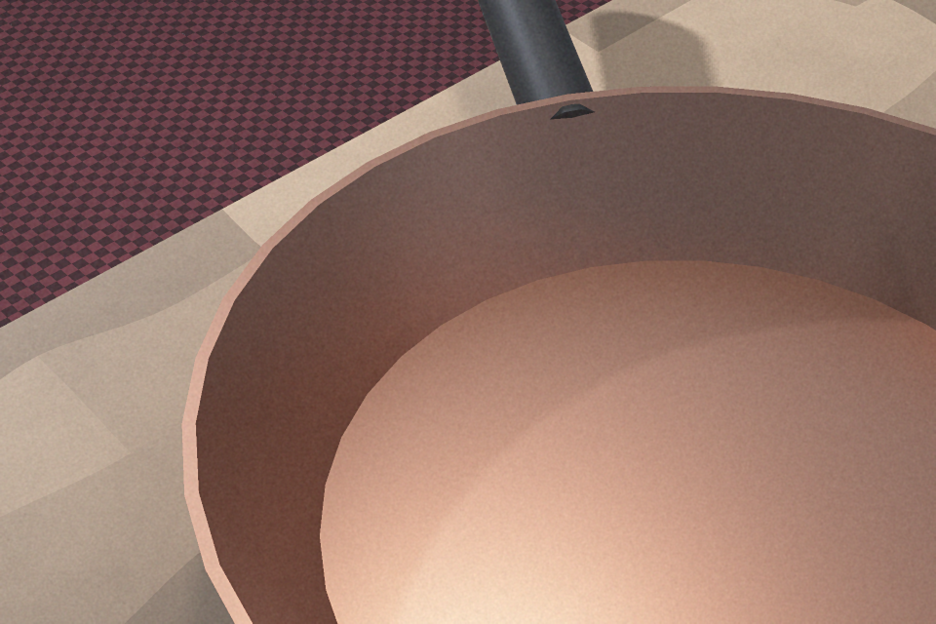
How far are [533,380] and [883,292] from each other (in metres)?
0.10

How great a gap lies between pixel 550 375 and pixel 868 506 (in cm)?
8.8

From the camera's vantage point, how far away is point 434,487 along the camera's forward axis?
384mm

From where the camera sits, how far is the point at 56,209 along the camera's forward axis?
157.7 centimetres

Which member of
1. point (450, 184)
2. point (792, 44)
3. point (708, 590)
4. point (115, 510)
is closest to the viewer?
point (708, 590)

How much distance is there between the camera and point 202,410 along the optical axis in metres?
0.35

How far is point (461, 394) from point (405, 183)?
0.06 metres

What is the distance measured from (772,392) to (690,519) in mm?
49

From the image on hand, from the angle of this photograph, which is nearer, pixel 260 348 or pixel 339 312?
pixel 260 348

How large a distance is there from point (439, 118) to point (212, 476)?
0.20 meters

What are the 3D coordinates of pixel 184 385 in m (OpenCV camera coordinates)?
(-0.075, 0.020, 0.417)

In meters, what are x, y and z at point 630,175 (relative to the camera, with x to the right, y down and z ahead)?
(0.046, -0.038, 0.440)

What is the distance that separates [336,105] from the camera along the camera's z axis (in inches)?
67.07

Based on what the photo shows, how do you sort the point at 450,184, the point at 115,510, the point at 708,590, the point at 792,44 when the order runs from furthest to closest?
the point at 792,44 → the point at 450,184 → the point at 115,510 → the point at 708,590

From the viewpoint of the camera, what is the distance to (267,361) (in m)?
0.38

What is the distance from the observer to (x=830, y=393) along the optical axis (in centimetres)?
40.6

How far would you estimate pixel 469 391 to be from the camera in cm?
40.8

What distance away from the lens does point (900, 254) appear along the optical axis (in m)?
0.43

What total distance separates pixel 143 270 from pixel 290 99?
1284 mm

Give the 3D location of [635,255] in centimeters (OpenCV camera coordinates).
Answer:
(4.7, -1.6, 44.5)

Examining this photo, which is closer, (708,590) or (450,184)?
(708,590)

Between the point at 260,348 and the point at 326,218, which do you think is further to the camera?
the point at 326,218

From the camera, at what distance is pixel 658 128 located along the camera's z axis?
17.24 inches
